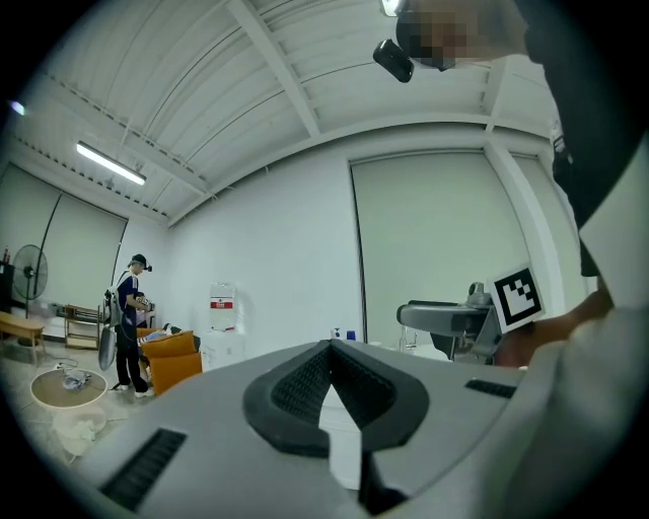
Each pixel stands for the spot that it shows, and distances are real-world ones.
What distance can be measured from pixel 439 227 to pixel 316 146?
1.54 metres

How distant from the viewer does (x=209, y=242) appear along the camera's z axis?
5.905ft

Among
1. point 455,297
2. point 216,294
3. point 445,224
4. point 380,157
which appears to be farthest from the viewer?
point 380,157

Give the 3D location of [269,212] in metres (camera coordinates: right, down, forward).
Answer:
(-0.590, -0.496, 1.486)

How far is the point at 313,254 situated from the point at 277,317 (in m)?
0.58

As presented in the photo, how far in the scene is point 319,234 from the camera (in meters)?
1.20

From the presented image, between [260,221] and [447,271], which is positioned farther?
[260,221]

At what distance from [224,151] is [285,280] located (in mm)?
1826

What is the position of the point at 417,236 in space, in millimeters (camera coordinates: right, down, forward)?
(714, -186, 1094)

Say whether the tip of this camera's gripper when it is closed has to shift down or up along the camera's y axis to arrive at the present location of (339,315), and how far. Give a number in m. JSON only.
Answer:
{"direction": "down", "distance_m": 0.322}

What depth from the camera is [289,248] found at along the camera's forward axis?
1.27 m

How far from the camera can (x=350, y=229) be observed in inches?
44.17

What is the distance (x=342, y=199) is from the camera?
3.993ft

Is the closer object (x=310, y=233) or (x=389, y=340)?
(x=389, y=340)

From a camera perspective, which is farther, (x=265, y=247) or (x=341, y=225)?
(x=265, y=247)

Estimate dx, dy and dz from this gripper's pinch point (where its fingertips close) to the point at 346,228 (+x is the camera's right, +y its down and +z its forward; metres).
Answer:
(0.142, -0.294, 1.025)

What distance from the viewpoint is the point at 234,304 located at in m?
1.24

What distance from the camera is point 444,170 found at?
1111 mm

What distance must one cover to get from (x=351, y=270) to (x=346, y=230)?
1.003ft

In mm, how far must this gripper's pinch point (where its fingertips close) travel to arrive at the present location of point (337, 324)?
955

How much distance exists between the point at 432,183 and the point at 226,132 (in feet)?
7.24

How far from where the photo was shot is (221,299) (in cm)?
113.4

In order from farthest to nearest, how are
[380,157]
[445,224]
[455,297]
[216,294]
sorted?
[380,157] → [216,294] → [445,224] → [455,297]

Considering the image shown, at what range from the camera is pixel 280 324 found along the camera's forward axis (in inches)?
44.22

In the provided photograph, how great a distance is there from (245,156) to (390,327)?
8.022 feet

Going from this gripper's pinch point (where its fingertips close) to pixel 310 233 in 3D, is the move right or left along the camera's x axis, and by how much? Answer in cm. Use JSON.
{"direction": "left", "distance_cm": 13.6}

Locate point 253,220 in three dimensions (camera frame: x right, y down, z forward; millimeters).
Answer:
(-802, -436, 1548)
